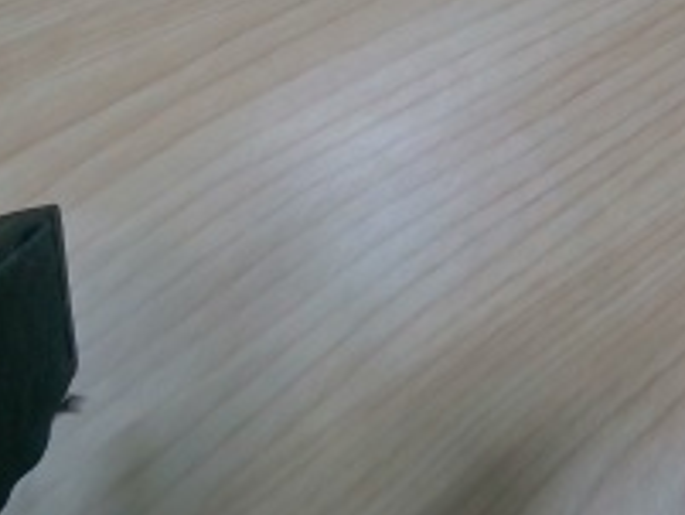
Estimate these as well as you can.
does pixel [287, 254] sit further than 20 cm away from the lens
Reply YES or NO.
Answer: NO
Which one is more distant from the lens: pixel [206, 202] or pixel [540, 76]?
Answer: Pixel [540, 76].
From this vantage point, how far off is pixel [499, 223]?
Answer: 14.3 cm.
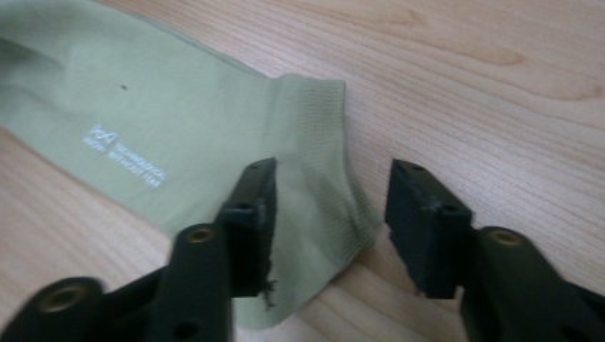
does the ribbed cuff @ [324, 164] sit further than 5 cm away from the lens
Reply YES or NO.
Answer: YES
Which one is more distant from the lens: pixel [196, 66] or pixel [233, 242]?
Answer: Pixel [196, 66].
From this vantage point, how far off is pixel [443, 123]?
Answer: 13.4 cm.
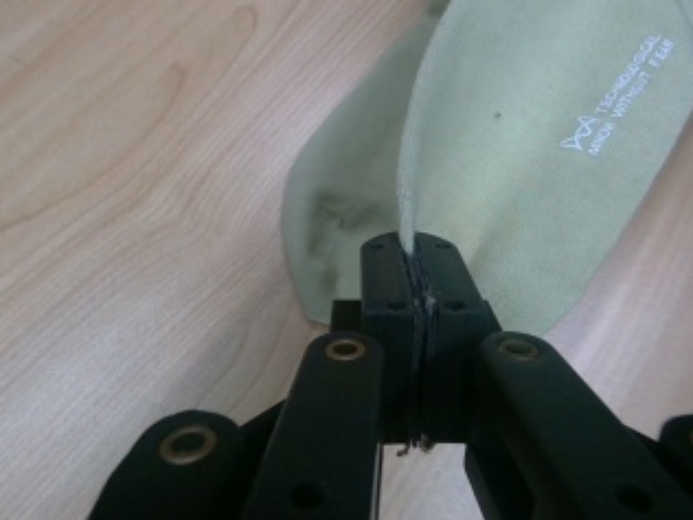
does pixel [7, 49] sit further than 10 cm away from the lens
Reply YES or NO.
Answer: YES
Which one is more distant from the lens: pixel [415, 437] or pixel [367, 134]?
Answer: Pixel [367, 134].
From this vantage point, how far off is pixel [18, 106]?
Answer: 18.9 cm.
